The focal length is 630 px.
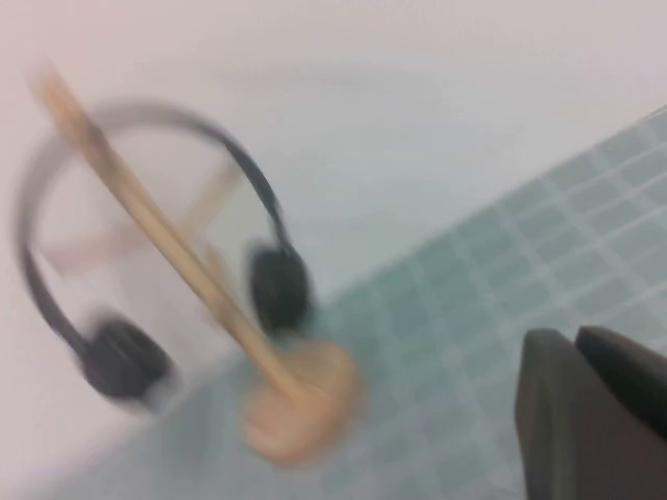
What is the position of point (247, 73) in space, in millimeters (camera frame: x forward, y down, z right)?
(573, -167, -70)

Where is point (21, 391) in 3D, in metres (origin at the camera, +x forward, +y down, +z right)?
(0.728, 0.154, -0.348)

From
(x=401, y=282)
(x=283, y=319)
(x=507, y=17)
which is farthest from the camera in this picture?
(x=401, y=282)

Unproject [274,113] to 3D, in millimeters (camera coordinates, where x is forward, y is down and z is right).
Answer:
(591, -136, -47)

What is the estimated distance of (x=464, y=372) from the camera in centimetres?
49.6

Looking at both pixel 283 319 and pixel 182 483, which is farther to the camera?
pixel 182 483

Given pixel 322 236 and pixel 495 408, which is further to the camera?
pixel 322 236

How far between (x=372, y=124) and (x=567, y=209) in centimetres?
19.4

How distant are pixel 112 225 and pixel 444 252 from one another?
336mm

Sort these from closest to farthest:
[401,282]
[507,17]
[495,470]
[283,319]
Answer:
[495,470] < [283,319] < [507,17] < [401,282]

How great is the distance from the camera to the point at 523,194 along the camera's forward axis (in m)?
0.626

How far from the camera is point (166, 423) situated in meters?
0.713

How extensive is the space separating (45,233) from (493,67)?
46.3 centimetres

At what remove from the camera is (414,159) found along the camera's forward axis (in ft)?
2.037

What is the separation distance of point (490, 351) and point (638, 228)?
151 millimetres

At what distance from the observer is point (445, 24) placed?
0.559 m

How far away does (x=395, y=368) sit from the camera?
549 mm

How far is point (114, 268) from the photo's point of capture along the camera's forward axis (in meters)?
0.659

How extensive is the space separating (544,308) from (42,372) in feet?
1.793

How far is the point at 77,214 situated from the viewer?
2.064ft

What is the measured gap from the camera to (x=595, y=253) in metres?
0.505

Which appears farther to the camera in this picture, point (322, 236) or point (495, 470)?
point (322, 236)

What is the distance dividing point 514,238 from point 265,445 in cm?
29.2
